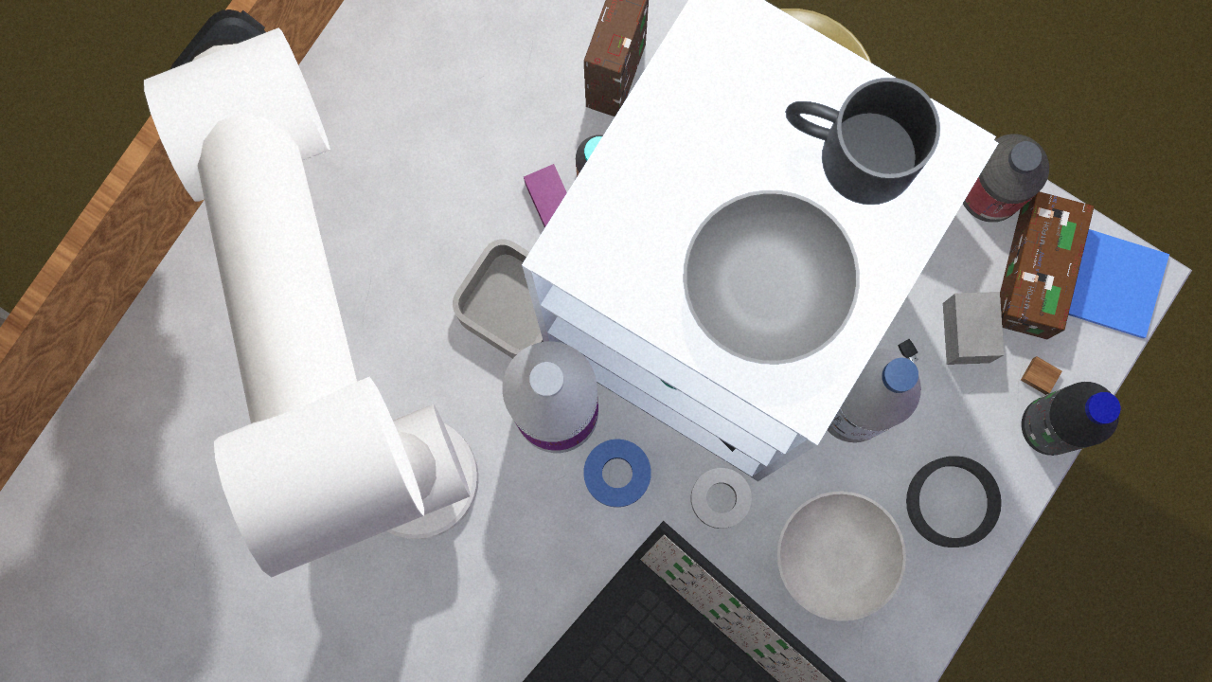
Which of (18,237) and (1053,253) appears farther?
(18,237)

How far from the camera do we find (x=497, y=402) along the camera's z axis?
182.3 centimetres

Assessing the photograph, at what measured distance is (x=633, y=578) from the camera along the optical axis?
1786 millimetres

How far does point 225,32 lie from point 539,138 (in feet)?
1.81

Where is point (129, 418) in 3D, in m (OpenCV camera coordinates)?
(-0.506, 0.082, 1.822)

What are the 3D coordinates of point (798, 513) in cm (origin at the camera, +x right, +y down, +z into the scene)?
(20.0, 17.9, 178.2)

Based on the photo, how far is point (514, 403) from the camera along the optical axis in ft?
5.16

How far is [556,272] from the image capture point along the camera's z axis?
1.31 m

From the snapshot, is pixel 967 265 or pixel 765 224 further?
pixel 967 265

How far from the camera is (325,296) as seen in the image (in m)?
1.15

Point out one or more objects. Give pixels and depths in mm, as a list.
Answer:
- plug [908,350]: 1822 mm
- bottle [552,396]: 1526 mm

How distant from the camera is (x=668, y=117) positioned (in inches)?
52.35

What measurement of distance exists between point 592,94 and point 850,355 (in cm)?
60.4

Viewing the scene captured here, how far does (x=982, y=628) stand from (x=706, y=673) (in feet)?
3.28

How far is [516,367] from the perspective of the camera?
1576 millimetres

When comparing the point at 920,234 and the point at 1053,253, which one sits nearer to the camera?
the point at 920,234

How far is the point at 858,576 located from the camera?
1.79 metres

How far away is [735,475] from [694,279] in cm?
54.0
